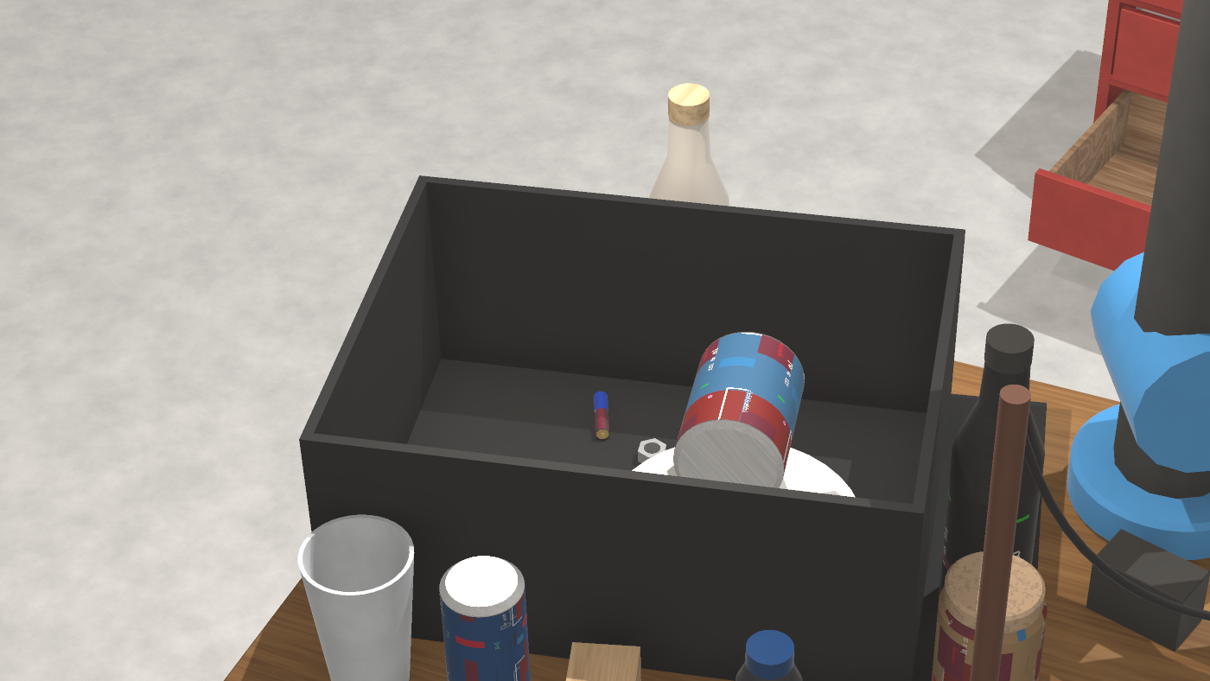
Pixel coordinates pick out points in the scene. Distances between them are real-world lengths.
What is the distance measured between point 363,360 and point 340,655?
0.210 metres

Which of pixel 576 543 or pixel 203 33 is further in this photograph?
pixel 203 33

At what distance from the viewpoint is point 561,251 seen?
1.790 metres

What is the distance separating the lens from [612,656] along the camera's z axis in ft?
5.152

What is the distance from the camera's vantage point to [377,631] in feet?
5.089

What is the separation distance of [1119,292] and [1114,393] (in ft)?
4.470

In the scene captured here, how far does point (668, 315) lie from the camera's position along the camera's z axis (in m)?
1.807

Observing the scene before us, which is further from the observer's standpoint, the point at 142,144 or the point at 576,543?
the point at 142,144

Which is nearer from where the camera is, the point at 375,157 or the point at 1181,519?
the point at 1181,519

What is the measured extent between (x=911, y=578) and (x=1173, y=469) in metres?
0.260

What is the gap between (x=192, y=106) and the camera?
355.6 cm

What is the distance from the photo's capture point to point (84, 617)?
2736 mm

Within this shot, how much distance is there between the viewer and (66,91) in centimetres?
359.6

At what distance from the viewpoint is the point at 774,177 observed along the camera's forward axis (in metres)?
3.381

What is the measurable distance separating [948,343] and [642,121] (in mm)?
1919

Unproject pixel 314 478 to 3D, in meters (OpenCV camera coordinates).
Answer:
(-0.189, 0.090, 1.572)

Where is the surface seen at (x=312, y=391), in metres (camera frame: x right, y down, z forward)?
(-0.367, 0.063, 3.040)
